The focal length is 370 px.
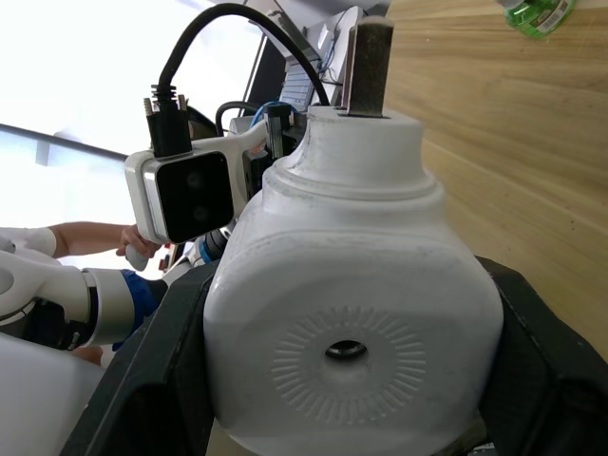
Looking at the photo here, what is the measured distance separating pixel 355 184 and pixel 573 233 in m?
0.26

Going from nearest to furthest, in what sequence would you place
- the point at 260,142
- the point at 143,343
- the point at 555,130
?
the point at 143,343 < the point at 260,142 < the point at 555,130

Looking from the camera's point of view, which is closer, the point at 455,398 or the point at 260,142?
the point at 455,398

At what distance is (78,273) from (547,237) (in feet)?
1.22

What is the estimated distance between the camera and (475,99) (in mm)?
368

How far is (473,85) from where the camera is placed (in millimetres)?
375

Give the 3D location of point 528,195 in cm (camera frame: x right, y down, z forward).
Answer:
(17.8, -2.5, 29.1)

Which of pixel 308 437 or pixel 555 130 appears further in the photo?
pixel 555 130

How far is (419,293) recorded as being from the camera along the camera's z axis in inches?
2.53

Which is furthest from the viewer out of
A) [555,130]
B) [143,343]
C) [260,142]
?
[555,130]

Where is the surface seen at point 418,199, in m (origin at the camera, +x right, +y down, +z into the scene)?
(0.021, -0.005, 0.068)

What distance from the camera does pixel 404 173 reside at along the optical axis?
6.7 cm

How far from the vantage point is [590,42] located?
0.889ft

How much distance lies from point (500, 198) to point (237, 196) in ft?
0.76

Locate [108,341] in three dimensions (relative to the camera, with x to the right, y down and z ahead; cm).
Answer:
(-16.5, 9.7, 31.0)

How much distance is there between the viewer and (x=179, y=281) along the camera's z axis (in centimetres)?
8.0

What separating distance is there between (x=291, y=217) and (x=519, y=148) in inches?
12.12

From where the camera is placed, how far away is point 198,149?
191 millimetres

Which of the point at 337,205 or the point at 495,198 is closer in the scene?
the point at 337,205

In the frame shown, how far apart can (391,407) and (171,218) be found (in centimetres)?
14.2

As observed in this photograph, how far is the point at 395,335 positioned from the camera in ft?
0.23

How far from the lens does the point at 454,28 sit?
42.4cm

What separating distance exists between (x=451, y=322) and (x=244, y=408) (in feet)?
0.14
